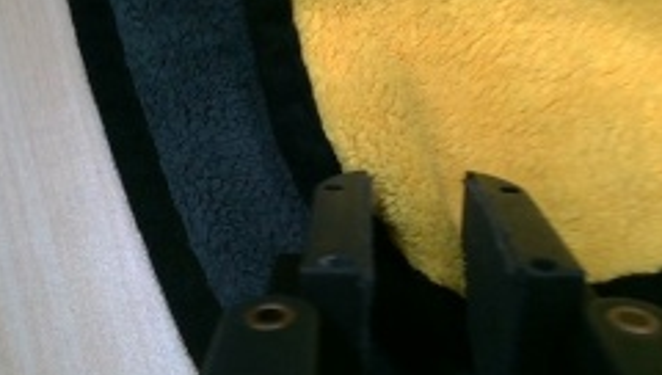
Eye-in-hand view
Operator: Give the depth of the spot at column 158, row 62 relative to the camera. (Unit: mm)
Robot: Its depth is about 136 mm.
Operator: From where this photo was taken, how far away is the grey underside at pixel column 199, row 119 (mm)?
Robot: 132 mm, roughly.
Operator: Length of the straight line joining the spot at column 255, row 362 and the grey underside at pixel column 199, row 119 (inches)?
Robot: Roughly 3.1 in.
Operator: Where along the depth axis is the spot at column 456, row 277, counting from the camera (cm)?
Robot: 9.6 cm from the camera.
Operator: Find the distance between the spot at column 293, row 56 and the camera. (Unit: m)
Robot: It's roughly 0.118 m from the lens.
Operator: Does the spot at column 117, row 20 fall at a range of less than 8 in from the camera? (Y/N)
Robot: Y.
